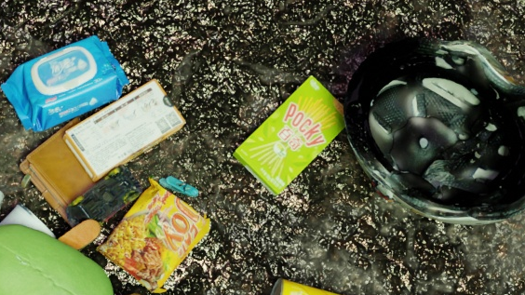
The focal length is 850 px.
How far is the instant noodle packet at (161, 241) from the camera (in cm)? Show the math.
Opposite edges: (183, 201), (129, 274)
Real size ≈ 12.1 cm
Size in the image = sqrt((183 - 129)^2 + (274 - 201)^2) = 91 px
Depth = focal length * real size / size in the image = 850 * 12.1 / 91 = 113.0 cm
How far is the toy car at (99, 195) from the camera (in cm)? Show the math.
Opposite edges: (72, 224), (134, 176)
Real size ≈ 10.3 cm
Size in the image = sqrt((134 - 72)^2 + (224 - 176)^2) = 78 px
Depth = focal length * real size / size in the image = 850 * 10.3 / 78 = 112.2 cm
